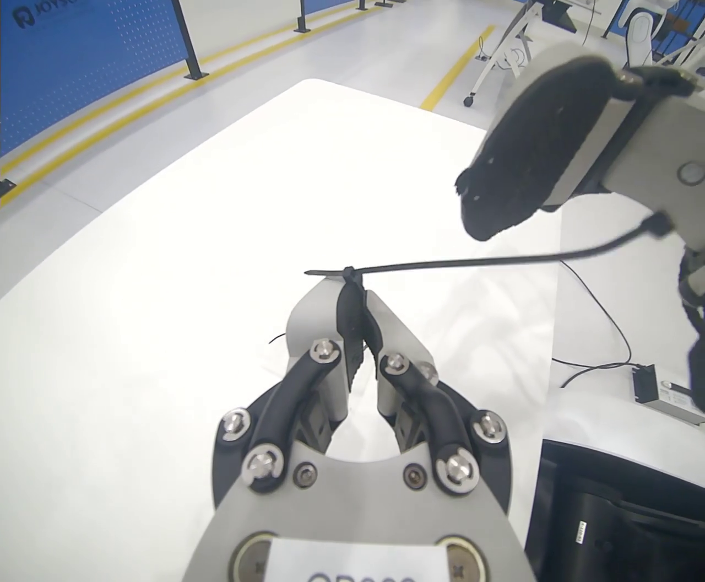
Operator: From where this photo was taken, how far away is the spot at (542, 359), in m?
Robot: roughly 0.280 m
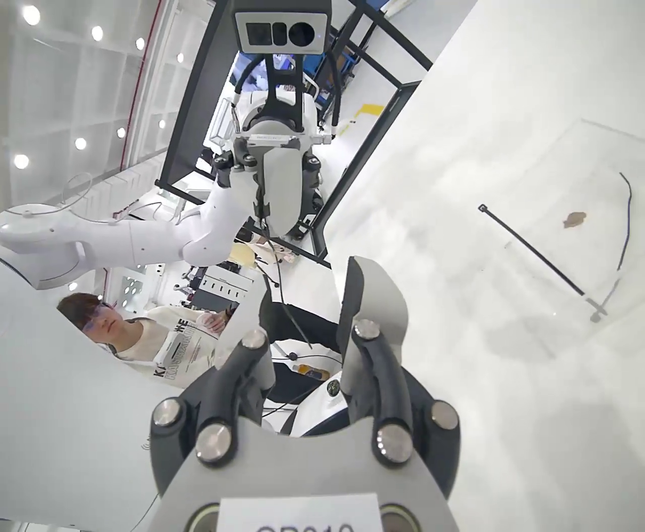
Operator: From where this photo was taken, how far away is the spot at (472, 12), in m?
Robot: roughly 0.361 m
